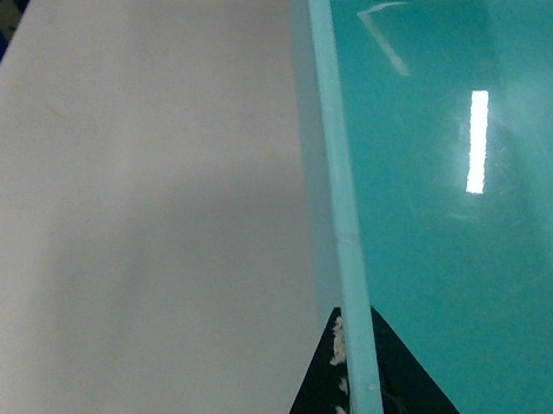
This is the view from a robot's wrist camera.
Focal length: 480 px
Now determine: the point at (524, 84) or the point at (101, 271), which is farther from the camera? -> The point at (101, 271) is further away.
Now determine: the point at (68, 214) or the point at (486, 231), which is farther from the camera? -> The point at (68, 214) is further away.
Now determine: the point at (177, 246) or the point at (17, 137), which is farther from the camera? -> The point at (17, 137) is further away.
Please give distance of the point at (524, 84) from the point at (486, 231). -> I'd say 65 mm.
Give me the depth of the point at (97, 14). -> The point at (97, 14) sits about 408 mm away.
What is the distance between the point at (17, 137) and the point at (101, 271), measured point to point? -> My estimate is 127 mm.
